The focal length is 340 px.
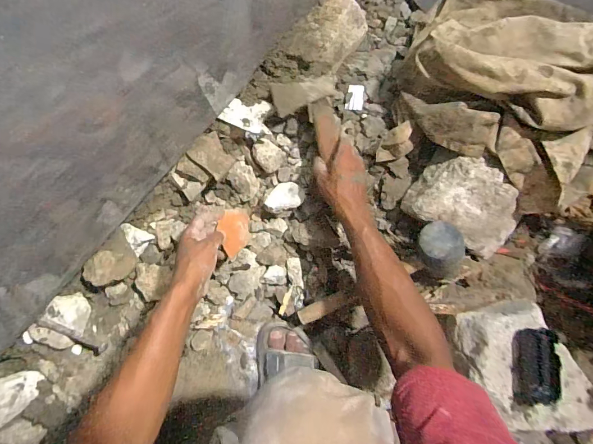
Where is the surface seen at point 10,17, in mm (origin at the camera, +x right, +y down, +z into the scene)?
(-151, -108, 180)

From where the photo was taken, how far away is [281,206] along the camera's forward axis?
583 mm

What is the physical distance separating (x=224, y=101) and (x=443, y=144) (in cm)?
36.2

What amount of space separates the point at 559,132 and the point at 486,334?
31.8cm

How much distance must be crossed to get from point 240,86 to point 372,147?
0.827 feet

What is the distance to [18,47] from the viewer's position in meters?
0.196

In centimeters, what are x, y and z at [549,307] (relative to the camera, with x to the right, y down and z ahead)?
(55.7, 18.9, 75.3)

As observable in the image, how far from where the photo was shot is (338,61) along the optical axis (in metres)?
0.602

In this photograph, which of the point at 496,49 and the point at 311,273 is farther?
the point at 311,273

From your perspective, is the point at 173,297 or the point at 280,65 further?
the point at 280,65

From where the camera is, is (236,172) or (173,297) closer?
(173,297)

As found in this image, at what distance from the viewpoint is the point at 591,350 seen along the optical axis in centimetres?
67.0

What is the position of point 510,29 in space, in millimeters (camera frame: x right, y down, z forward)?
(301, -270, 481)

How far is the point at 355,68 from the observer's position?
0.614 meters

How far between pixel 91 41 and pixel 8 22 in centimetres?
5.8

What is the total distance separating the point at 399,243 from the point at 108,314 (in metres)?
0.533

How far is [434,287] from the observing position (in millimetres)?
634

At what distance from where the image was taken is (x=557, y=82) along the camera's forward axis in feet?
1.448

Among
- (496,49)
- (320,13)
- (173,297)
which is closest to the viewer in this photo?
(173,297)

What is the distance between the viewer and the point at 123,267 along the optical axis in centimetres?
53.1

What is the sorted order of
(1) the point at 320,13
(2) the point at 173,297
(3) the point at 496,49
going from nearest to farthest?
(2) the point at 173,297, (3) the point at 496,49, (1) the point at 320,13

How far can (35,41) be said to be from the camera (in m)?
0.201

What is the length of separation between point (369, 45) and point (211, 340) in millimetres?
605
